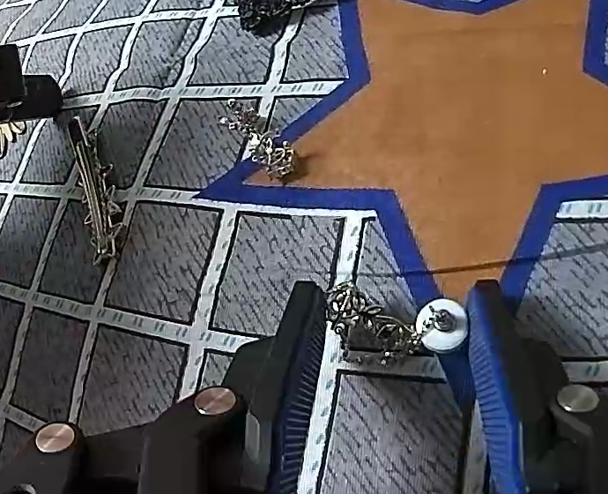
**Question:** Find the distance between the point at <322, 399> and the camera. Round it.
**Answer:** Roughly 14 centimeters.

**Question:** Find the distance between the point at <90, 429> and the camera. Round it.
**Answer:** Roughly 15 centimeters.

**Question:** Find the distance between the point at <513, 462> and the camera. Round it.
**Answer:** Roughly 7 centimeters.

